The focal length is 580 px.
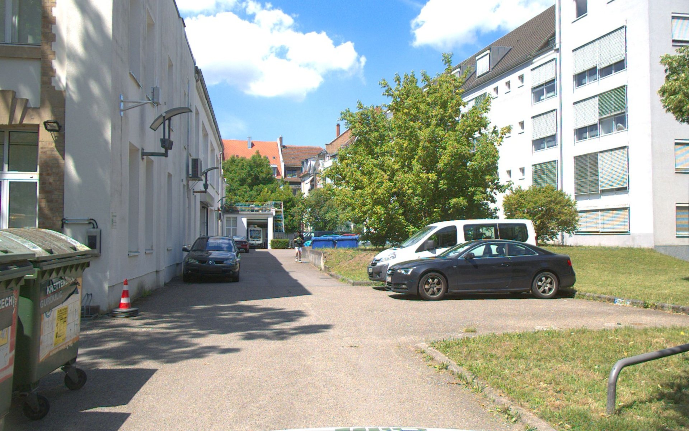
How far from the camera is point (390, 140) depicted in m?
30.2

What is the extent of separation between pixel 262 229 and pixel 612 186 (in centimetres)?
4470

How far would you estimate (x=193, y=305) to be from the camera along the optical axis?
1221 centimetres

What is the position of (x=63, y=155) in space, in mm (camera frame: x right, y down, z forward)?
(-5197, -974, 10511)

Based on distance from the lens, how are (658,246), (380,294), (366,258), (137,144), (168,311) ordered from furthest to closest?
1. (658,246)
2. (366,258)
3. (380,294)
4. (137,144)
5. (168,311)

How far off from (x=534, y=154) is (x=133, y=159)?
31.1 metres

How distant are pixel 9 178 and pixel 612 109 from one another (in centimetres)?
2983

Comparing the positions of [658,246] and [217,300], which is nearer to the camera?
[217,300]

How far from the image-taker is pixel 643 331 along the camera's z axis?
7.71 meters

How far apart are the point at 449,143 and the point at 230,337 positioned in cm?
1665

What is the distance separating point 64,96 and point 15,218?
2.45 meters

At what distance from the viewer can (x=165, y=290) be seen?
1595 centimetres

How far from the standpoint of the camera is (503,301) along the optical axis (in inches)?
518

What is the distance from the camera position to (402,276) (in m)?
13.4

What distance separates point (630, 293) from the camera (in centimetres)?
1368

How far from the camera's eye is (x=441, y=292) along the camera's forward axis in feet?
43.7

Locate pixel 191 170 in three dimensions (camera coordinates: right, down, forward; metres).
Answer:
(-6.68, -1.67, 24.37)

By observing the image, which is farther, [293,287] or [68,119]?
[293,287]

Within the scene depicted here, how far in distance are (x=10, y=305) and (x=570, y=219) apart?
2946 centimetres

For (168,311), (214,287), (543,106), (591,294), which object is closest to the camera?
(168,311)

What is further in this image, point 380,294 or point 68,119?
point 380,294

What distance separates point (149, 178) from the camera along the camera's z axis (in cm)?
1509

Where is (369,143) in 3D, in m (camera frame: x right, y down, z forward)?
(0.90, -3.01, 26.83)
